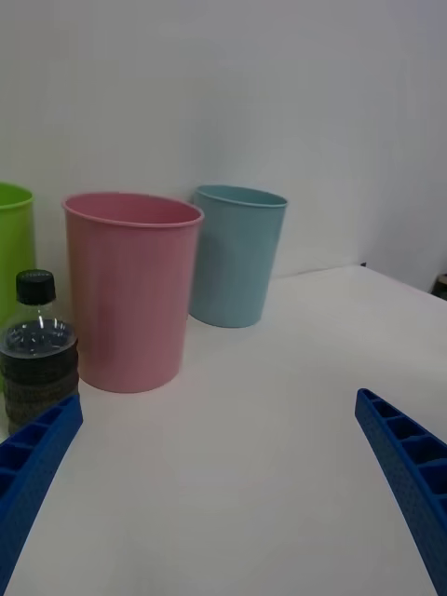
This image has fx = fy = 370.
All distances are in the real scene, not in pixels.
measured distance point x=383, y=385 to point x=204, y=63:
22.4 inches
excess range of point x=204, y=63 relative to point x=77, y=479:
9.3 inches
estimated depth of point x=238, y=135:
26.2 inches
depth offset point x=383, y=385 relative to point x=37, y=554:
10.3 inches
